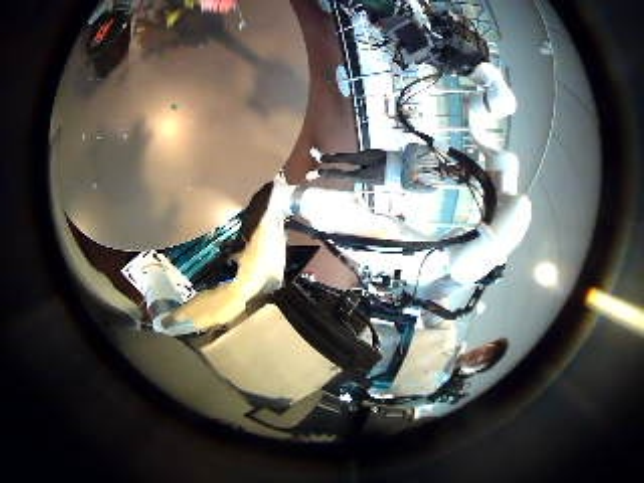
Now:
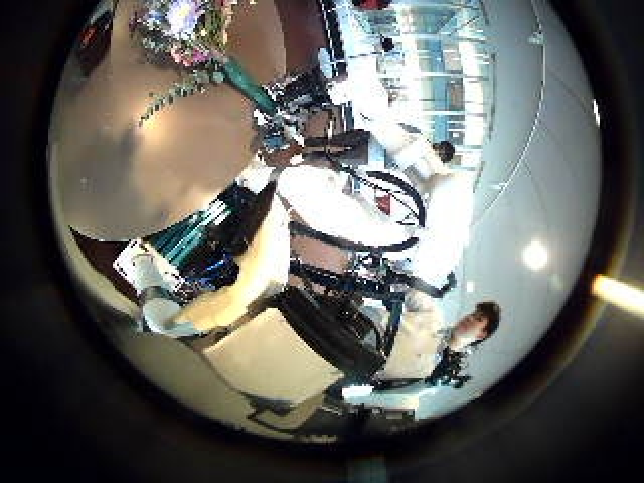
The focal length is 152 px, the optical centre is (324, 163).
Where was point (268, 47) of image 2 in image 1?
[290, 60]
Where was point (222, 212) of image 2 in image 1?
[234, 224]
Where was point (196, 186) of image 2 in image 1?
[210, 195]
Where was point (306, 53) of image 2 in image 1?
[323, 69]
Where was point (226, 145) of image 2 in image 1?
[244, 157]
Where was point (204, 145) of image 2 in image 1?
[221, 155]
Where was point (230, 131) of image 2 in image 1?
[249, 143]
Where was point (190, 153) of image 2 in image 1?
[206, 162]
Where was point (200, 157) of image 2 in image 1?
[216, 167]
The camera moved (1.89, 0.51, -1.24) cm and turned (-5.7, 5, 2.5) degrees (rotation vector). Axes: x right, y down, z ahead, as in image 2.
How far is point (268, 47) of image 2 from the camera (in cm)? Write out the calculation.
Same point in image 1: (290, 60)
Lens distortion: too large to triangulate
Depth by eye: about 42.2 cm
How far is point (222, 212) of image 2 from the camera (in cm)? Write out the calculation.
Same point in image 1: (234, 224)
Lens distortion: too large to triangulate
Depth by eye: about 39.9 cm
